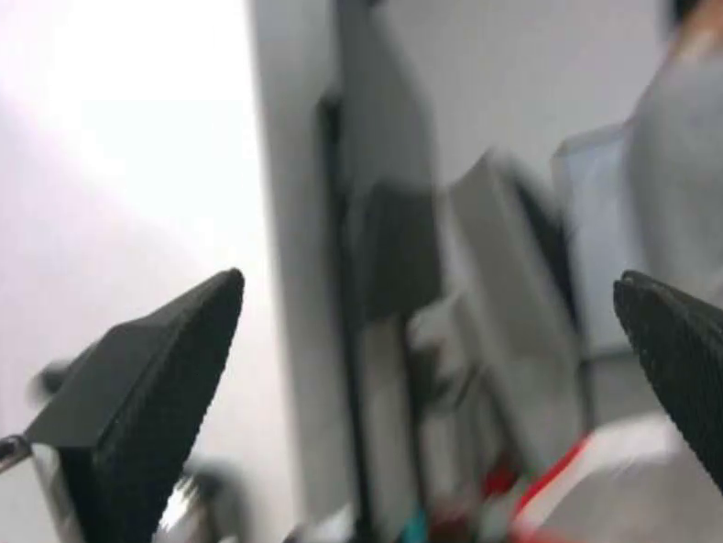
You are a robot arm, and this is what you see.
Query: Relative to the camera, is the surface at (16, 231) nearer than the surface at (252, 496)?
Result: no
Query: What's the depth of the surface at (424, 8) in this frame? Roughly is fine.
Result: 335 cm
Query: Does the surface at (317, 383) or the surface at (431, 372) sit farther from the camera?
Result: the surface at (431, 372)
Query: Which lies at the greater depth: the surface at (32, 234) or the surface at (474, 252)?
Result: the surface at (474, 252)
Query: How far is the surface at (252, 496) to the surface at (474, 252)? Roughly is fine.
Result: 126 cm
